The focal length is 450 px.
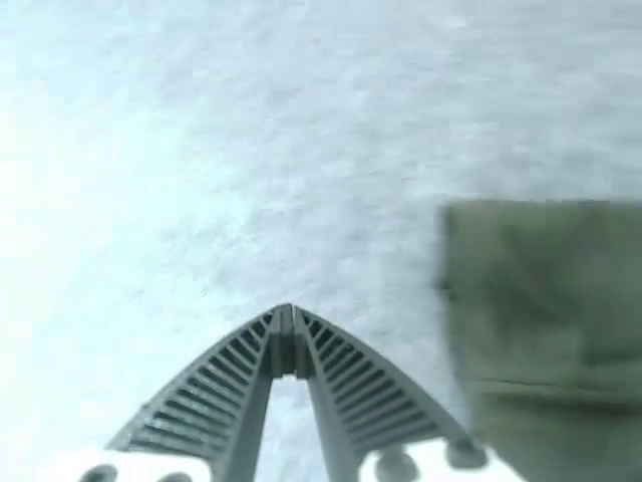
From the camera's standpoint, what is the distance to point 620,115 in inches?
11.73

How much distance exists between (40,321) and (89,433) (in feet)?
0.280

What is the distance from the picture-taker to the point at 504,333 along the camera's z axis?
0.890ft

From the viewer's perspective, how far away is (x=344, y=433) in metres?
0.084

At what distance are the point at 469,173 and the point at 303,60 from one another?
151 millimetres

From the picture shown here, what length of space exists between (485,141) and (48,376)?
33.3 centimetres

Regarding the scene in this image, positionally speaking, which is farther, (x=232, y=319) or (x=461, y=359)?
(x=232, y=319)

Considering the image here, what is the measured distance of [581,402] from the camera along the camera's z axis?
256mm

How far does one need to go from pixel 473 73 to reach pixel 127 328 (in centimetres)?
29.7

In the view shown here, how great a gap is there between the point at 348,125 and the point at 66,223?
0.218 metres

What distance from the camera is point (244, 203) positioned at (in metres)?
0.318

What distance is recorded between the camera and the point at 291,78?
0.341m

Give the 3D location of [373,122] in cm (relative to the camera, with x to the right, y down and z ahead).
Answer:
(3.8, -8.5, 32.1)

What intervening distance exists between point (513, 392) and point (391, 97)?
20.8cm

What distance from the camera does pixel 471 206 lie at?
0.295 metres

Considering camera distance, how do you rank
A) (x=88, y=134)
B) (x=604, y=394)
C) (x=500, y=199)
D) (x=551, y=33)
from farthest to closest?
(x=88, y=134) → (x=551, y=33) → (x=500, y=199) → (x=604, y=394)

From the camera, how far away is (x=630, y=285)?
10.57 inches

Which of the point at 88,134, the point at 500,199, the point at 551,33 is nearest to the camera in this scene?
the point at 500,199

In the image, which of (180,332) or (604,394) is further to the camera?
(180,332)

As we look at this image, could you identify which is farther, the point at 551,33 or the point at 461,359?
the point at 551,33

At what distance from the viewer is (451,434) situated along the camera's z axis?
81 mm

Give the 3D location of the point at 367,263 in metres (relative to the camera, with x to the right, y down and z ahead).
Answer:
(0.031, 0.014, 0.294)

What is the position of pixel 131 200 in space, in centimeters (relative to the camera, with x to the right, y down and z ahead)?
(-13.7, -3.0, 33.2)
